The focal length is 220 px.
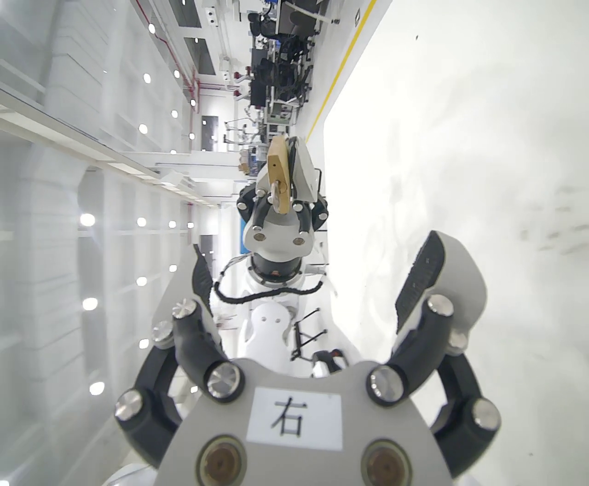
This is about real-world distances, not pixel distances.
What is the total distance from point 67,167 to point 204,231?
3.868m

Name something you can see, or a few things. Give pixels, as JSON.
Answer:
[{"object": "padlock", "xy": [277, 170]}]

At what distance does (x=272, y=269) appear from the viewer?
0.946ft

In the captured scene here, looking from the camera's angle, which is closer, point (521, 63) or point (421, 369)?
point (421, 369)

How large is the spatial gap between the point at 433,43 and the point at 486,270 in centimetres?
27.1

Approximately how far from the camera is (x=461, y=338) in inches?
3.21

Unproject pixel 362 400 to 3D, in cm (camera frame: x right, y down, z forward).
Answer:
(1.9, 5.1, 6.4)

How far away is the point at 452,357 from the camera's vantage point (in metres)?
0.084

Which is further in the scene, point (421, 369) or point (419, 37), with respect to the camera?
point (419, 37)

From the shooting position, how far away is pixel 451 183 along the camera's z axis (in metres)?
0.241

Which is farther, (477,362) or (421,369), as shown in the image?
(477,362)

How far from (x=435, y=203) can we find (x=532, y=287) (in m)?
0.130

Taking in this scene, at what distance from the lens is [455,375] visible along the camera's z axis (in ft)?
0.262

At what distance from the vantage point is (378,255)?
0.406m

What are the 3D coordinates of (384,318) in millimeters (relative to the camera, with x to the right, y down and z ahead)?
(153, 157, 390)

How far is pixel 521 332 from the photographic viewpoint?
168 millimetres

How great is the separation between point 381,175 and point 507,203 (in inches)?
8.51

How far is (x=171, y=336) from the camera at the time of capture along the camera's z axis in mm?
85
